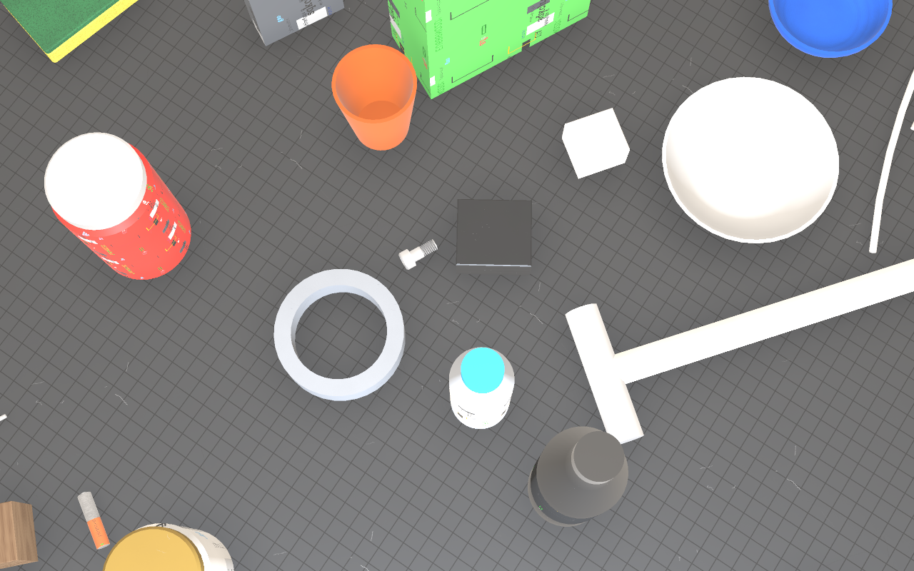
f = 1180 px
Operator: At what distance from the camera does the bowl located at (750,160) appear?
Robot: It's 981 mm away.
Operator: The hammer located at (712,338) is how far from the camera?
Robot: That's 922 mm.
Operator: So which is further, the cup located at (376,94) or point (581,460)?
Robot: I'd go with the cup located at (376,94).
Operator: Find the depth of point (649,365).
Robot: I'd estimate 919 mm.
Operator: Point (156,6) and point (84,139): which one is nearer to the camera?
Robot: Point (84,139) is in front.
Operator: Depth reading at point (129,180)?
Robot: About 828 mm from the camera.
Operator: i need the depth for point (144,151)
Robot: Around 990 mm.
